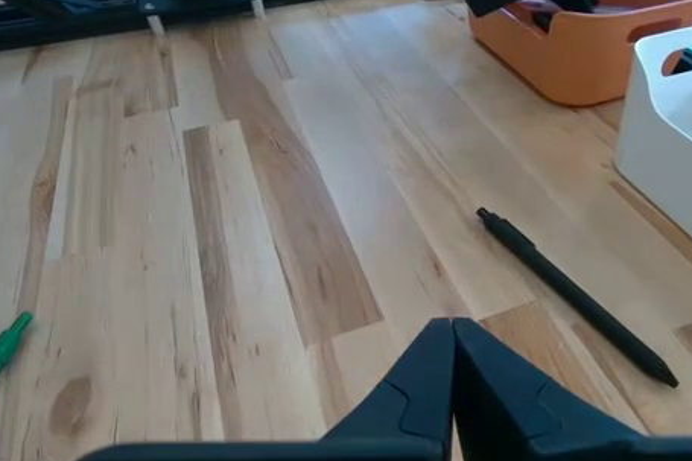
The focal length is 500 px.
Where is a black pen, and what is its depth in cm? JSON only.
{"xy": [641, 356], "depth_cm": 23.7}
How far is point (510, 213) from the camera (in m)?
0.31
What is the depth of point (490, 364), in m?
0.08
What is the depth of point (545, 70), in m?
0.39
